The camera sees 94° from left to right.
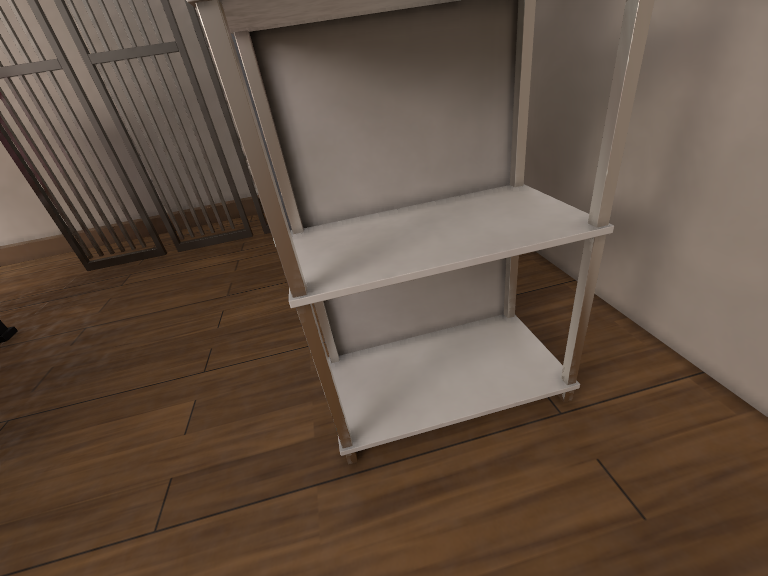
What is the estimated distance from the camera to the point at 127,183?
75.71 inches

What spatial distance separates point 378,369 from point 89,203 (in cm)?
261.1

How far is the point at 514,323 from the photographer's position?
3.712 ft

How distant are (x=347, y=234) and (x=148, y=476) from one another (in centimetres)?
81.4

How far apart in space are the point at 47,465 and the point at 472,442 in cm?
117.2

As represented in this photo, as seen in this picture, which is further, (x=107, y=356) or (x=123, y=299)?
(x=123, y=299)

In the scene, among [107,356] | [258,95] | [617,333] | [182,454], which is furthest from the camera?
[107,356]

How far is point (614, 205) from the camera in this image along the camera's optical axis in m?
1.124

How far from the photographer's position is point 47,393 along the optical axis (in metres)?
1.263

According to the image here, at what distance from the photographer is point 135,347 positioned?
1428mm

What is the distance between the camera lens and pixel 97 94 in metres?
2.192

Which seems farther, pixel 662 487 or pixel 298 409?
pixel 298 409

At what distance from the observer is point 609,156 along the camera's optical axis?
61.0 cm

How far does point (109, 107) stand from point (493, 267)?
1979 mm

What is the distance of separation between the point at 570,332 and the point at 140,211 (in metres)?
2.214

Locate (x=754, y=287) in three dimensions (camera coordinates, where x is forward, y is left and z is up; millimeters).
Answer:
(794, -823, 1)

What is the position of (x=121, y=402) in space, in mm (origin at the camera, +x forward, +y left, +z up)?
(1172, 862, -376)

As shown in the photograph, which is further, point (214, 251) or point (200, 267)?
point (214, 251)

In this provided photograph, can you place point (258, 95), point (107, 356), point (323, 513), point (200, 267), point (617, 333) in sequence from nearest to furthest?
point (258, 95), point (323, 513), point (617, 333), point (107, 356), point (200, 267)

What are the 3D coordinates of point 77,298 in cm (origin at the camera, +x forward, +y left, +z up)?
(188.4, 161.7, -5.5)

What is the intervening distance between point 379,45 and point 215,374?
1093mm

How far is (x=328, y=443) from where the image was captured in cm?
93.4

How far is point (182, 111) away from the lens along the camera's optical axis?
2.326m
